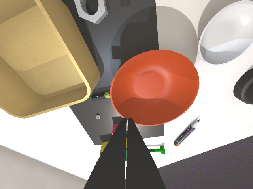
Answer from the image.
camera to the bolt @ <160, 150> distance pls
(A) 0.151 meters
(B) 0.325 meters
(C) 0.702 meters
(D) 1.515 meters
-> B
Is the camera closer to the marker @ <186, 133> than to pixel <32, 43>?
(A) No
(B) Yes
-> A
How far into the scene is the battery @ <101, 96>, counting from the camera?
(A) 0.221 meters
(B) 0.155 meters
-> A
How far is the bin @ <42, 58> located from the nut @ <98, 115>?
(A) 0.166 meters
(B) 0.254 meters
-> A
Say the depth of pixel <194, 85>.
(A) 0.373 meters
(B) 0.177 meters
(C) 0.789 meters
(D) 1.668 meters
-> B
